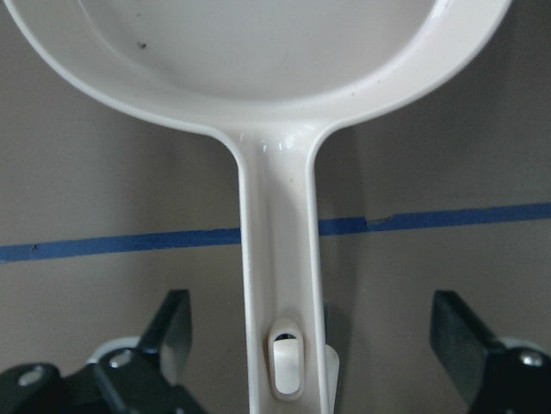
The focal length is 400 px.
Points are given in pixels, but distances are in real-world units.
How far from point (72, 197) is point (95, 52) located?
0.268ft

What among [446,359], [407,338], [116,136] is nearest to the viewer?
[446,359]

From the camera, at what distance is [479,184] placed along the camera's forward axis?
23.4 centimetres

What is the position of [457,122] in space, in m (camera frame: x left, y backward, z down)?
(-0.102, -0.228, -0.048)

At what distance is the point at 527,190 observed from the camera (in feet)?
0.775

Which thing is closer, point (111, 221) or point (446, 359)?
point (446, 359)

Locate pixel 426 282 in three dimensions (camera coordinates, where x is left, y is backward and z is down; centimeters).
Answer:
(-8.9, -24.1, 4.6)

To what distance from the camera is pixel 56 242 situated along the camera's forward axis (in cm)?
22.8

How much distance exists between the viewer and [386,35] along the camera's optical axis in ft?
0.704

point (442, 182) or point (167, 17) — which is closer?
point (167, 17)

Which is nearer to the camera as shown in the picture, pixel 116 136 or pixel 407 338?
pixel 116 136

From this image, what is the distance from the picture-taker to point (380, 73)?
0.216m

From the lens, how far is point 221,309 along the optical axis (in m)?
0.237

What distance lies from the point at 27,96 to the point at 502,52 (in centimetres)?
26.4

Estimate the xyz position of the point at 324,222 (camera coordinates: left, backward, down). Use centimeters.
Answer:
(-2.6, -23.3, 1.0)

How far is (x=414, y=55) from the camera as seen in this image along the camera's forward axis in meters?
0.211

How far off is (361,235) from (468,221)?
0.214 ft

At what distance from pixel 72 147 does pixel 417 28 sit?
0.655ft

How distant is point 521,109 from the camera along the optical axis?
0.229m

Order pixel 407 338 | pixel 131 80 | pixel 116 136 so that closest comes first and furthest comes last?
1. pixel 131 80
2. pixel 116 136
3. pixel 407 338

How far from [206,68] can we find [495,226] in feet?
0.625

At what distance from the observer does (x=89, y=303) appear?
9.19 inches

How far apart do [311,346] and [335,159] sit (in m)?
0.113
